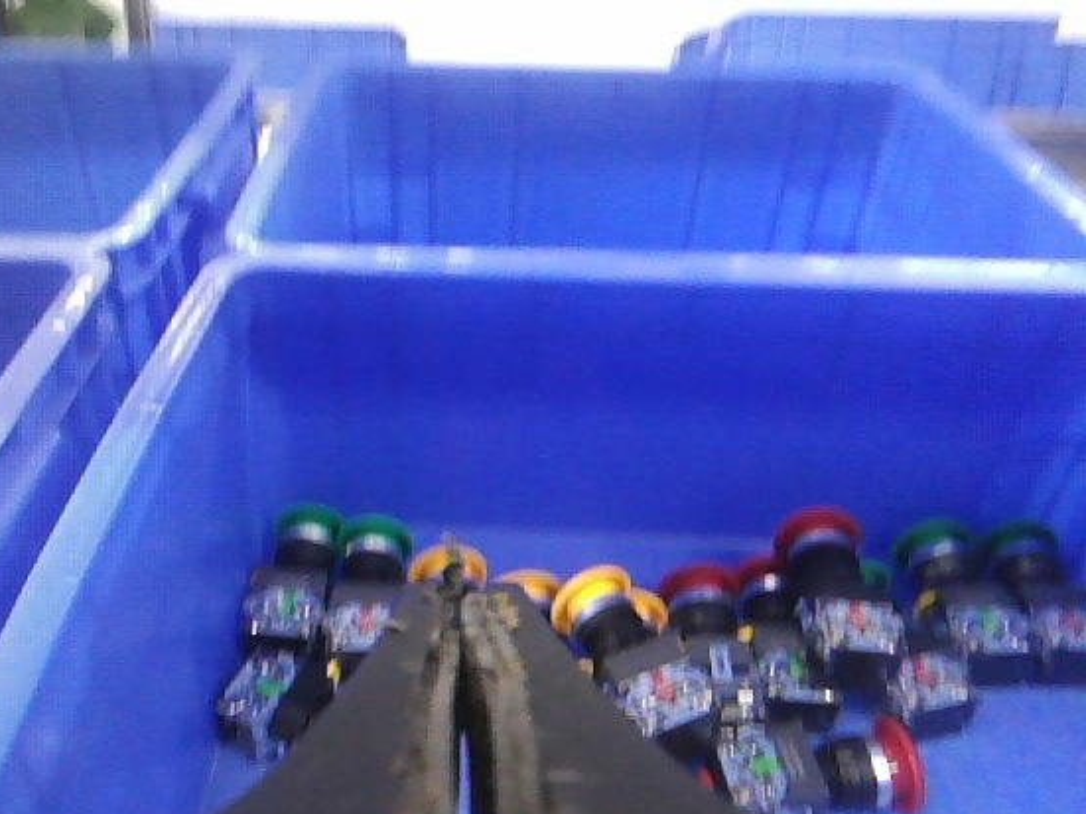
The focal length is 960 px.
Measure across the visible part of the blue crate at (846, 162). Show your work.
True size ≈ 42.6 cm
Edges: (271, 155), (1042, 164)
Size in the image = sqrt((1042 - 271)^2 + (164 - 155)^2) = 771 px
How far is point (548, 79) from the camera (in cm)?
68.9
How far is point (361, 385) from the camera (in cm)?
45.7
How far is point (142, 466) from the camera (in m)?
0.315
